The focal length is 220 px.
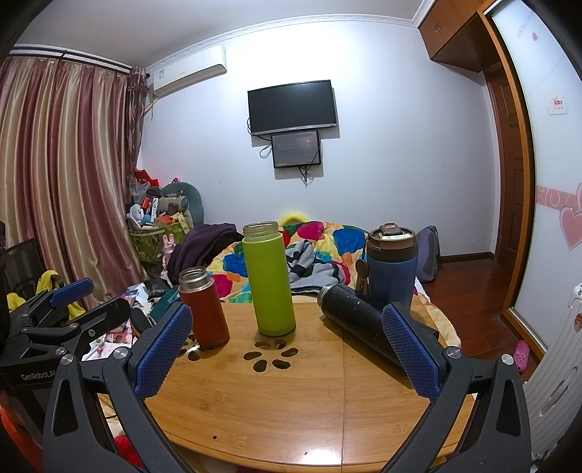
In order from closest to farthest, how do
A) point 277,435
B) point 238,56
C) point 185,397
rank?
point 277,435 < point 185,397 < point 238,56

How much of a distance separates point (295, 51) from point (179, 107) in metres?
1.293

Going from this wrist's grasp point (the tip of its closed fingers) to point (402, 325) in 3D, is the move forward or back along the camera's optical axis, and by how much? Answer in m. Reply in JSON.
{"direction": "back", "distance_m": 0.043}

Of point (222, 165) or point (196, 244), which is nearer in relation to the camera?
point (196, 244)

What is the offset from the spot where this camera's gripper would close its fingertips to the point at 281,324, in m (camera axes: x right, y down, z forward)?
(-0.006, 0.095, 0.213)

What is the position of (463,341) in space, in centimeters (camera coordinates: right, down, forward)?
(106.4, 58.8, 92.3)

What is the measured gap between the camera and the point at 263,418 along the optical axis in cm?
19.4

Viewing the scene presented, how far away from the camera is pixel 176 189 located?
1985 millimetres

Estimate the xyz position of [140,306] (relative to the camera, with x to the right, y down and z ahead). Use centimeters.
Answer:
(-65.7, 29.4, 84.2)

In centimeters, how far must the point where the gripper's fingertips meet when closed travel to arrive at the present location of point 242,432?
18.0

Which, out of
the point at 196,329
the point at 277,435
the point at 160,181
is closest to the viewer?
the point at 277,435

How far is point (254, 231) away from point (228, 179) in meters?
1.836

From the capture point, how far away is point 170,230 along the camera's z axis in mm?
1710

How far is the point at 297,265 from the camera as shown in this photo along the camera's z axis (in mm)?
836

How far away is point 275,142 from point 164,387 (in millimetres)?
1864

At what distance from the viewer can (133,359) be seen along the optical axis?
0.202 feet

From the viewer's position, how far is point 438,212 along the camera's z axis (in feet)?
5.695

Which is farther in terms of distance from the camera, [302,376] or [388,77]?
[388,77]

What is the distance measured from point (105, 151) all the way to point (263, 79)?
5.291 ft

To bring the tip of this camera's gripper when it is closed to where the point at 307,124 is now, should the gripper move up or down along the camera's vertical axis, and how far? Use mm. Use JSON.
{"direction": "up", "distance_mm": 1018}

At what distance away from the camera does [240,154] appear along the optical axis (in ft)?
6.268

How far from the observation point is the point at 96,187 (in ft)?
4.516

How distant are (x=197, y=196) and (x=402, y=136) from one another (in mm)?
1951

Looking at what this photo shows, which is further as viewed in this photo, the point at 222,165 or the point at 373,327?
the point at 222,165

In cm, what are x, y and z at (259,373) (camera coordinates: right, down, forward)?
(-3.4, 17.9, 26.8)

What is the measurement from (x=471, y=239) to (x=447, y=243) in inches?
13.26

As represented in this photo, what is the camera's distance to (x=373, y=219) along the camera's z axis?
6.175 feet
